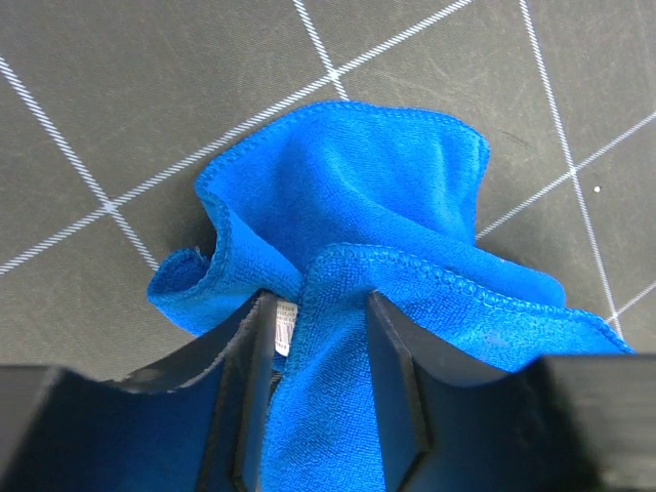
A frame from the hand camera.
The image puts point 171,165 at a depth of 6.5 inches.
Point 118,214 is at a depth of 6.4 inches.
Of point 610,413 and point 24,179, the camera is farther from point 24,179.
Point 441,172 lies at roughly 7.6 inches from the camera.
